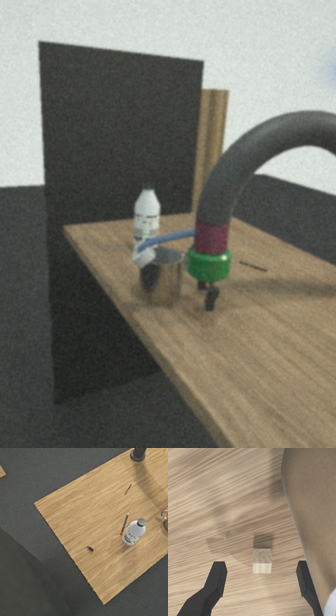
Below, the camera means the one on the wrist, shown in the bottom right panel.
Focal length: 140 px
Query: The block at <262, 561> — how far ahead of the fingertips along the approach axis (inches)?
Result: 0.3 inches
